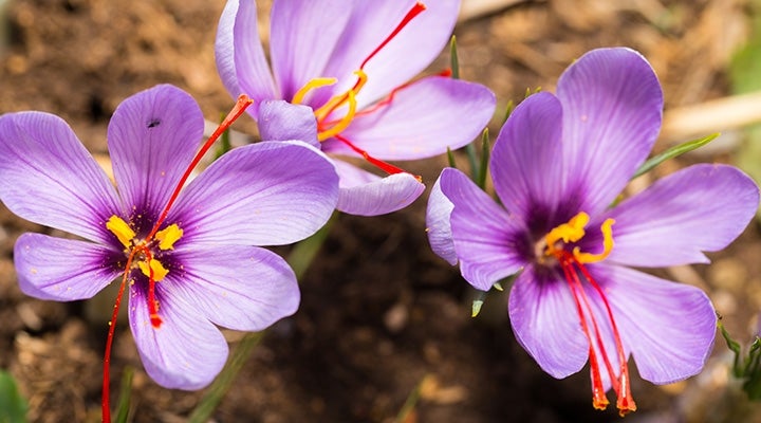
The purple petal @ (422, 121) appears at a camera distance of 290 millimetres.
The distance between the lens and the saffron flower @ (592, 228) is 292 millimetres.
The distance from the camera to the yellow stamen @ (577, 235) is 283 millimetres.
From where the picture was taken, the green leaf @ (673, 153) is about 274 millimetres away.
